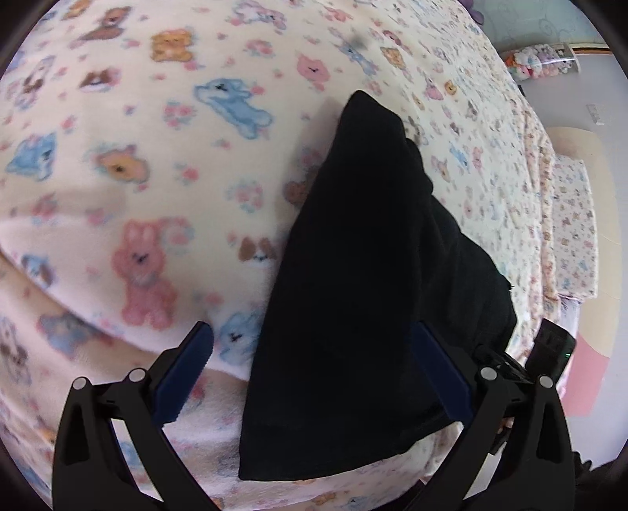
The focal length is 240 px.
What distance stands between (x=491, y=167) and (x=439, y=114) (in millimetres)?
179

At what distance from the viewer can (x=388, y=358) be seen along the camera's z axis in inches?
4.89

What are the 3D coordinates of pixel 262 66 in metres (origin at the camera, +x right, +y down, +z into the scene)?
(-0.033, -0.121, 0.116)

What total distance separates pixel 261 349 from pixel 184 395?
0.053 meters

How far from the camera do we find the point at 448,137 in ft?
0.741

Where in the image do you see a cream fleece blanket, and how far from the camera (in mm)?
(451,70), 253 mm

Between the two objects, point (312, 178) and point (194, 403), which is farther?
point (312, 178)

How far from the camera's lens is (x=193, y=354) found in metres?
0.084

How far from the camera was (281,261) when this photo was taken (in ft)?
0.412

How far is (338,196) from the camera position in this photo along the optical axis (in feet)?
0.422

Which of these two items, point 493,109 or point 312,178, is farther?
point 493,109

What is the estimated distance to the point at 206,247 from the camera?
0.106 metres

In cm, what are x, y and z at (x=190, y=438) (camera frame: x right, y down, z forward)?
(-7.7, 11.4, 10.3)

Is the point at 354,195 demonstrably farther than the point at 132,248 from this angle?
Yes

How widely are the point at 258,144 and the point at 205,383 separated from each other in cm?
13.6

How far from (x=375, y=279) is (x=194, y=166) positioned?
11.2 cm

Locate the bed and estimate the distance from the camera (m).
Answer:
[129,164], 0.087 m

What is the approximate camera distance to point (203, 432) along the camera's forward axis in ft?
0.354

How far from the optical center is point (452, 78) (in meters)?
0.243

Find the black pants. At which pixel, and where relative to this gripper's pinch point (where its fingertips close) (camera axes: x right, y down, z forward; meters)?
(365, 283), offset (0.028, -0.021, -0.005)
